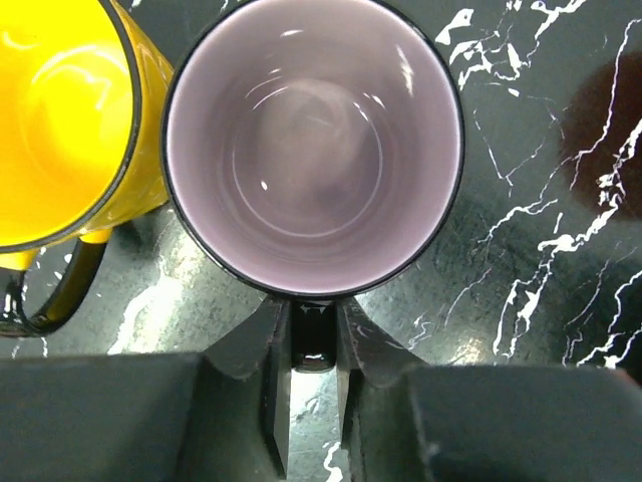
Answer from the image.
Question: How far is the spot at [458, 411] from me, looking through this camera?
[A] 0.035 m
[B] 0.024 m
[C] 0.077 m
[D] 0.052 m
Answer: [A] 0.035 m

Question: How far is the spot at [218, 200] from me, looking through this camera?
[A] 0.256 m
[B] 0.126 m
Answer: [B] 0.126 m

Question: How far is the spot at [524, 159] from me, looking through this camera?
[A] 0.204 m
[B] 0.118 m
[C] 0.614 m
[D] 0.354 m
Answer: [A] 0.204 m

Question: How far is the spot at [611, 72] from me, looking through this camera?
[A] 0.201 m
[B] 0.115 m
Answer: [A] 0.201 m

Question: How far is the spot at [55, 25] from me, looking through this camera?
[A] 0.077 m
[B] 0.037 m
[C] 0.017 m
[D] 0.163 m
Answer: [D] 0.163 m

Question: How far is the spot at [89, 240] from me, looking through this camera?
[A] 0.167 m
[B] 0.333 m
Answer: [A] 0.167 m

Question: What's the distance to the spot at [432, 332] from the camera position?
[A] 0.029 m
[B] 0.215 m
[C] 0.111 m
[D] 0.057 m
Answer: [B] 0.215 m

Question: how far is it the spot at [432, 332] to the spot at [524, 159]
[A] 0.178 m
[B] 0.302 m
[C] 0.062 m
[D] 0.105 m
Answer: [D] 0.105 m

